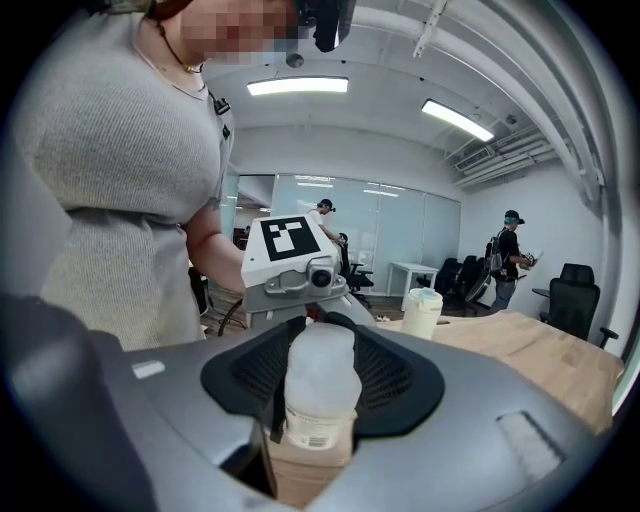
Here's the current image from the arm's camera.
measured depth of the point at x=396, y=177: 2.84 m
camera range to the point at x=355, y=251: 3.06 m
camera distance difference the point at x=436, y=246 vs the point at x=413, y=132: 0.66 m
which farther the point at x=335, y=118 or the point at x=267, y=302: the point at x=335, y=118
range to the point at x=388, y=227: 2.98 m
